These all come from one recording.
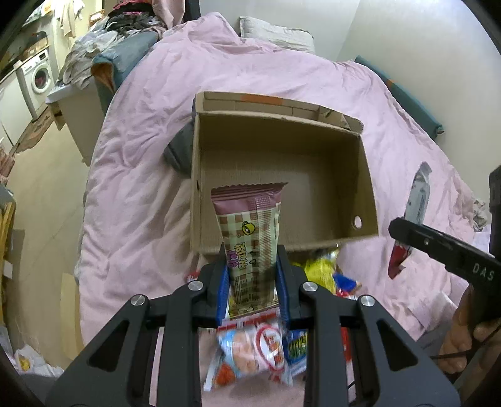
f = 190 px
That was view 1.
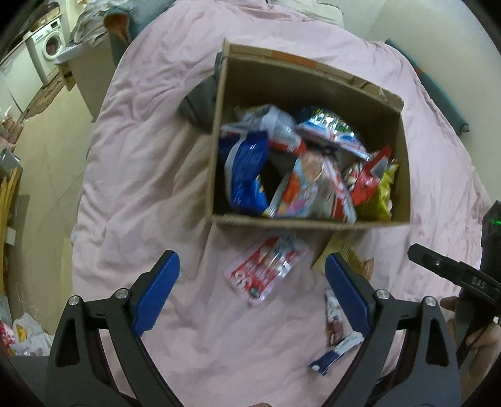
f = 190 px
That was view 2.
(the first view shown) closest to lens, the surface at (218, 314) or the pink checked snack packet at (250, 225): surface at (218, 314)
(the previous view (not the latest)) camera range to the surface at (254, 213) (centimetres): 9
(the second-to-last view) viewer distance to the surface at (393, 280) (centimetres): 30
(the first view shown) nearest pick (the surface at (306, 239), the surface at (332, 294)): surface at (332, 294)
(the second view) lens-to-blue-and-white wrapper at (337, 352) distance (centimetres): 19
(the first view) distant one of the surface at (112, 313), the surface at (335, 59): surface at (335, 59)
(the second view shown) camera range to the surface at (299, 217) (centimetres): 22
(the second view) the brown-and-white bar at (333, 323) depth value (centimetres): 22
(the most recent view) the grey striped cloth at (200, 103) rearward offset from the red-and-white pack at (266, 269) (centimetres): 5
